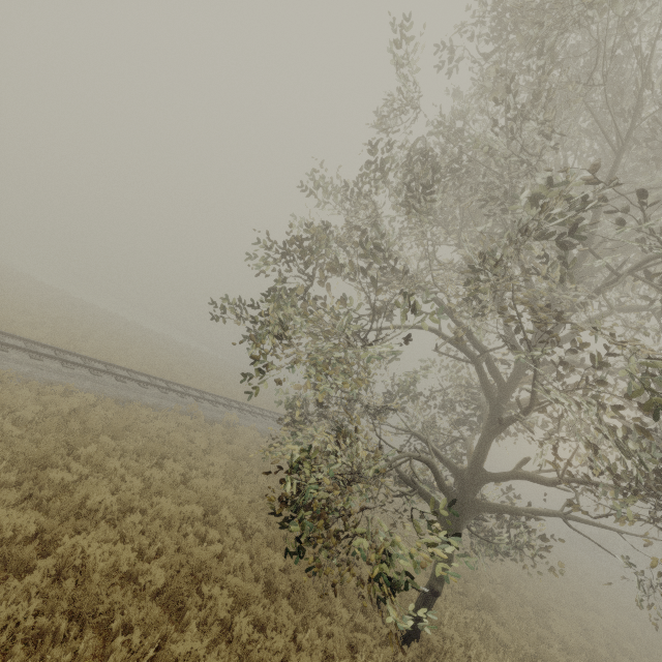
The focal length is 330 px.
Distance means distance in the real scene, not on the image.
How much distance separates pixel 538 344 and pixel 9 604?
1161 cm

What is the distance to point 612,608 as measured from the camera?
2070 cm

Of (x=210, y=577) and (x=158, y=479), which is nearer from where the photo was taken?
(x=210, y=577)

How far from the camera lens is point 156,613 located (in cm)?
536

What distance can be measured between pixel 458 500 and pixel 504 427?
2.28 metres

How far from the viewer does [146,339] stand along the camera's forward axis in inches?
1260

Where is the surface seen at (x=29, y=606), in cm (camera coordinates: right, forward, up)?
(-457, 501, -417)

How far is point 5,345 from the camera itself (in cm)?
1238

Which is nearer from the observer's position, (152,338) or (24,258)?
(152,338)

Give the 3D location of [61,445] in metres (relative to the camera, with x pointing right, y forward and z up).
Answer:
(-7.30, 8.97, -3.10)

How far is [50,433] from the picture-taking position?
909 cm

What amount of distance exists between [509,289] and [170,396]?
1629cm

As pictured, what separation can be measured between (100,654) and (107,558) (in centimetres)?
141

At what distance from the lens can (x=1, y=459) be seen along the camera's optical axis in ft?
24.6

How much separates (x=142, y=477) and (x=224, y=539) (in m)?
2.98

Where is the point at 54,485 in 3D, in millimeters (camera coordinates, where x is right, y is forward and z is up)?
(-6185, 7398, -3456)

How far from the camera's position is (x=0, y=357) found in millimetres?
11672

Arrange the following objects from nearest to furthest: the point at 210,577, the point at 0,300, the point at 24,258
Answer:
1. the point at 210,577
2. the point at 0,300
3. the point at 24,258

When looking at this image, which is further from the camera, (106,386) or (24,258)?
(24,258)

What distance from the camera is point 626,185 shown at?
9.31 metres

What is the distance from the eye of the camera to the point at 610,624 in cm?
1662

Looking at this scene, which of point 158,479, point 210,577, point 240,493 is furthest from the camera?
point 240,493
